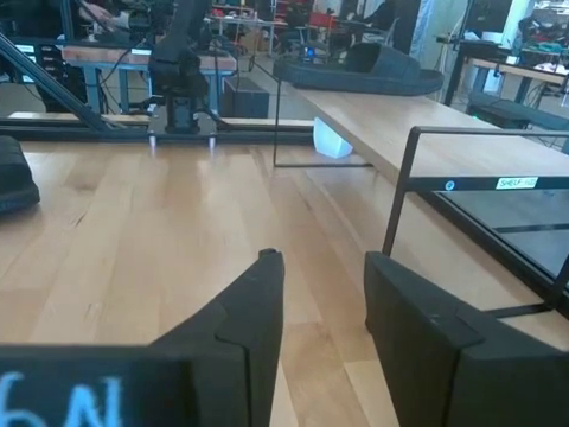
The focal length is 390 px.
Which is further into the scene, the spot at (216, 291) or the spot at (445, 230)? -> spot at (445, 230)
Which is further into the scene, the spot at (55, 166) or the spot at (465, 33)? -> spot at (465, 33)
Which is further into the scene, the spot at (292, 341) or the spot at (510, 338)? -> spot at (292, 341)
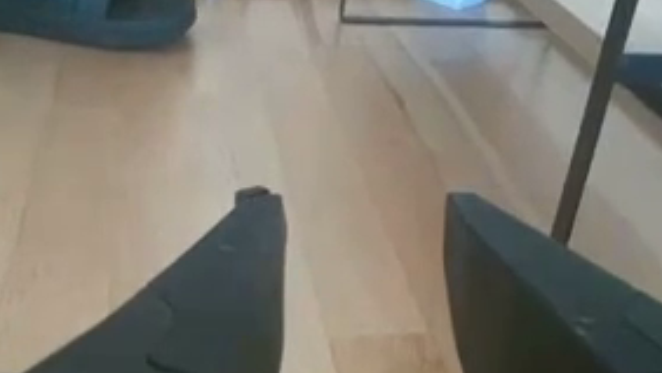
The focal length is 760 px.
Which is further into the scene, the spot at (501, 106) or the spot at (357, 156)? -> spot at (501, 106)
Which is further into the scene, the spot at (5, 198) or the spot at (144, 45)? -> spot at (144, 45)
Which is further into the scene, the spot at (346, 228) or the spot at (275, 139)? -> spot at (275, 139)
